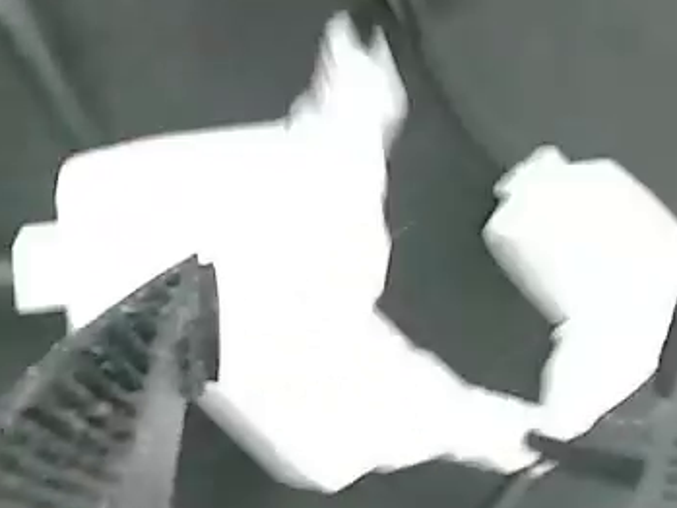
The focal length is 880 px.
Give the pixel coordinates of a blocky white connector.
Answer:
[270,299]

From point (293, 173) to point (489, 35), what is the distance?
7.4 centimetres

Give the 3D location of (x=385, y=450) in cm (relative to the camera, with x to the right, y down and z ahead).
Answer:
(0.9, 3.9, 18.0)

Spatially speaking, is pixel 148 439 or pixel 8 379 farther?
pixel 8 379

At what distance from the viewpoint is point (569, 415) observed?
0.205 meters

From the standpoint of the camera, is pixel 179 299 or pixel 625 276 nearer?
pixel 179 299

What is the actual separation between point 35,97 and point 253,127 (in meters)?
0.044

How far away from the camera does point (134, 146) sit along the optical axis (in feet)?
0.537

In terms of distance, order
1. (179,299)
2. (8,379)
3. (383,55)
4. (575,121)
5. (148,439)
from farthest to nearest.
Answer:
(575,121) > (383,55) > (8,379) > (179,299) > (148,439)

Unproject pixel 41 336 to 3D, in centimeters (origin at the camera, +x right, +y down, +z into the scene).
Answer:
(-5.2, 1.4, 15.3)

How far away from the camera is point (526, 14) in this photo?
22.5 centimetres

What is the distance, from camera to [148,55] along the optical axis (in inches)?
6.57

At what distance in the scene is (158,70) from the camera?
168mm

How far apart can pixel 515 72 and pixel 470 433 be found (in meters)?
0.089

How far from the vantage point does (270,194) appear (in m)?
0.170

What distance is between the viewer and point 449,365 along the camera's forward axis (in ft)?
0.669

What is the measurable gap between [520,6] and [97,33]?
114 millimetres

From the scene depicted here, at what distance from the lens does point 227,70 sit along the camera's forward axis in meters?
0.176
